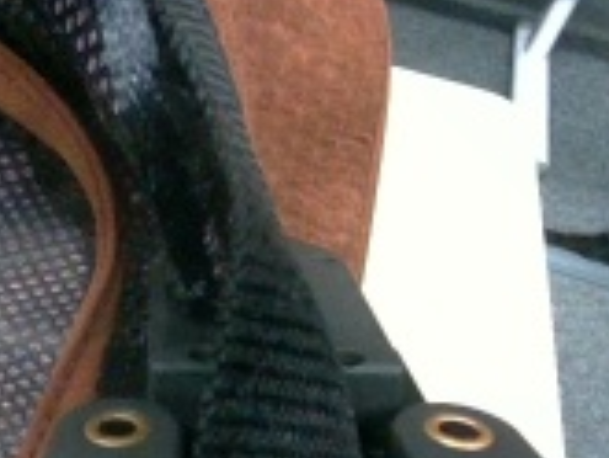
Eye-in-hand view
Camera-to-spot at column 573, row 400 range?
~1151 millimeters.
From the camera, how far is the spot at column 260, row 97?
~140 millimeters.
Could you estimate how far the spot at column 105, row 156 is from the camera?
~121 millimeters.
